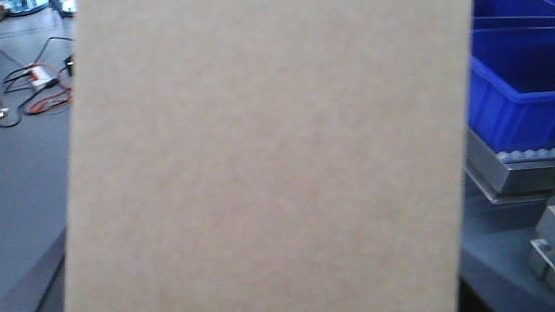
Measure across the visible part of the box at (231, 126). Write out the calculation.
Physical size ≈ 5.7 cm
Opposite edges: (72, 121), (463, 135)
Size in the image = √((463 - 72)² + (135 - 121)²) = 391 px
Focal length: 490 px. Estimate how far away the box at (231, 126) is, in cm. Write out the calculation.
Depth = focal length · physical size / size in the image = 490 · 5.7 / 391 = 7.1 cm
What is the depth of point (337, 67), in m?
0.071
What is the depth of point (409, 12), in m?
0.070
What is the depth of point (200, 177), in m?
0.072
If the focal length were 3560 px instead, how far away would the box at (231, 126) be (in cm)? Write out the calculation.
Depth = focal length · physical size / size in the image = 3560 · 5.7 / 391 = 51.9 cm
